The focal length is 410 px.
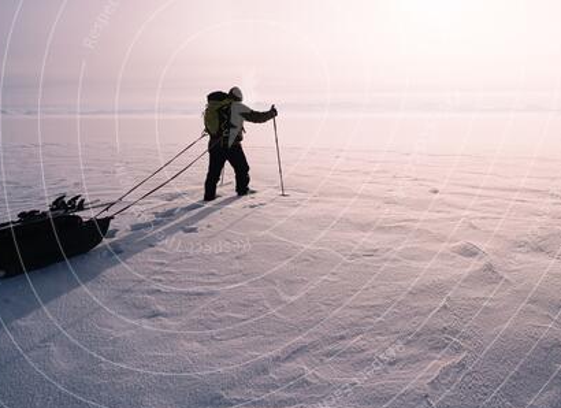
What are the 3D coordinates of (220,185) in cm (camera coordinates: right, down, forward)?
(-182, -60, 1214)

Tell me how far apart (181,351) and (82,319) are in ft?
4.26

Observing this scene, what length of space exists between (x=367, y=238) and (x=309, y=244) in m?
0.93

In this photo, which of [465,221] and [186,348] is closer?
[186,348]

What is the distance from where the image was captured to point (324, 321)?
438 cm

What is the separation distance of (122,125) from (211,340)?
203 feet

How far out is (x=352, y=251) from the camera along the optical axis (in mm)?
6306

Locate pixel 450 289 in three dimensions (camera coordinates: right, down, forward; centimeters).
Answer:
(185, 90, 499)

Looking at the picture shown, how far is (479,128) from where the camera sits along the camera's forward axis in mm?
36555

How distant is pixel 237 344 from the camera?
156 inches

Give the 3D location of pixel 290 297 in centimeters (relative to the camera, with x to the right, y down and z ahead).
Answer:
(8, 102, 490)

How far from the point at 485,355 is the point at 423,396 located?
86 centimetres

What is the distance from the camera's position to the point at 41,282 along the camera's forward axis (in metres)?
5.27

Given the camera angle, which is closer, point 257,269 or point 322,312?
point 322,312

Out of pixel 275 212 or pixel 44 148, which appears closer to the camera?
pixel 275 212

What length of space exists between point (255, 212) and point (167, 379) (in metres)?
5.27

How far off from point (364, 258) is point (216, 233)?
2593mm

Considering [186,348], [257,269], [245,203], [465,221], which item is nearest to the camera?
[186,348]

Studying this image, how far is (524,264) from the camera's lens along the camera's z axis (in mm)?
5724

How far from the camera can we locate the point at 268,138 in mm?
30678

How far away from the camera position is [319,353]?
150 inches

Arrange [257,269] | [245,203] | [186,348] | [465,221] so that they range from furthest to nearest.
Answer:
[245,203] > [465,221] > [257,269] > [186,348]

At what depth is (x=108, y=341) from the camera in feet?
13.1
